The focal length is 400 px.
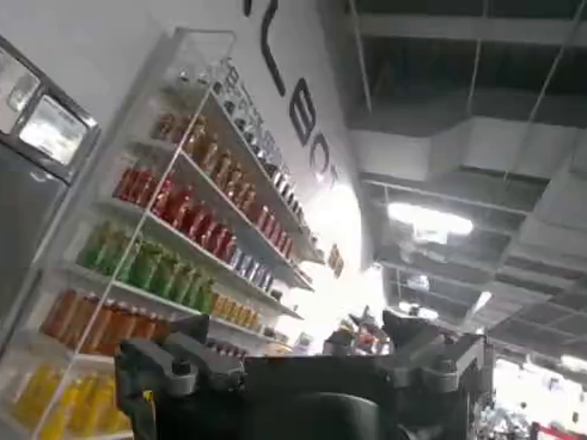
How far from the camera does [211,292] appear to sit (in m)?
2.49

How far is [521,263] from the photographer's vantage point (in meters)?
6.68

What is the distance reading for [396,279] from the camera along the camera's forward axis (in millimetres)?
8231

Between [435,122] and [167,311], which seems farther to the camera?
[435,122]

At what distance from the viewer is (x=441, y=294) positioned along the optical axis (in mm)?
7858

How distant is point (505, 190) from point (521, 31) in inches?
110.39

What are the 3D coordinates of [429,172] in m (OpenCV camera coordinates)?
(1.760, -0.608, 5.185)

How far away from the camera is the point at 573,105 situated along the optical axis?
422.3 cm

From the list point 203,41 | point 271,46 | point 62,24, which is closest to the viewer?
point 62,24

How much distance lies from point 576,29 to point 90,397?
4.16 meters

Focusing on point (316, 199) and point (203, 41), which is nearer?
point (203, 41)

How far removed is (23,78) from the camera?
60.5 centimetres

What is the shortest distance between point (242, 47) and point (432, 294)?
6706mm

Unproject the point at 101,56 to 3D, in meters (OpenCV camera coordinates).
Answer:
(-0.822, -0.695, 1.666)

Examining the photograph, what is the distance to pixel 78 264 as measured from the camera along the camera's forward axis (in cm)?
179.9

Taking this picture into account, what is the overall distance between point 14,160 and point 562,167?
492.2 centimetres

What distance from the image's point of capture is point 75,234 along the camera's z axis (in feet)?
5.86

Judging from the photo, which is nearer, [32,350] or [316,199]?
[32,350]

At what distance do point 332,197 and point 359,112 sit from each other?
1.10 meters

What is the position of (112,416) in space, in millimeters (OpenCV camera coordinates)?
(-920, 1001, 1955)

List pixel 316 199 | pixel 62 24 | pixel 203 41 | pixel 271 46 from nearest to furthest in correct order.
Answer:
pixel 62 24
pixel 203 41
pixel 271 46
pixel 316 199

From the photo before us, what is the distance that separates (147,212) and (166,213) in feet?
0.82

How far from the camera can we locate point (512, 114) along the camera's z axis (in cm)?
442.3
